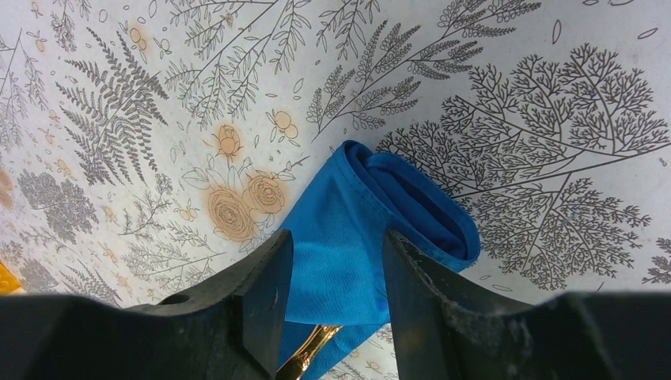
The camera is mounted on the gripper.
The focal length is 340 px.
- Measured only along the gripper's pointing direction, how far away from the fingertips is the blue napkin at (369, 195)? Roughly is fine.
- 2 centimeters
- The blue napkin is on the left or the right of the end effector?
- right
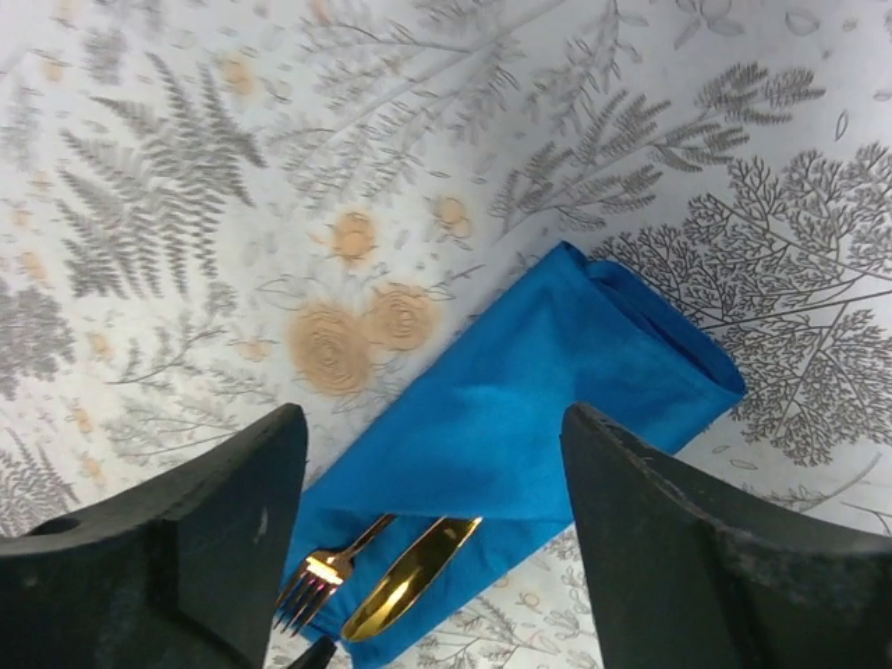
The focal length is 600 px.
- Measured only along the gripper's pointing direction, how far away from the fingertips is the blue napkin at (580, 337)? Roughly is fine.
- 5 centimeters
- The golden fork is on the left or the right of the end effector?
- left
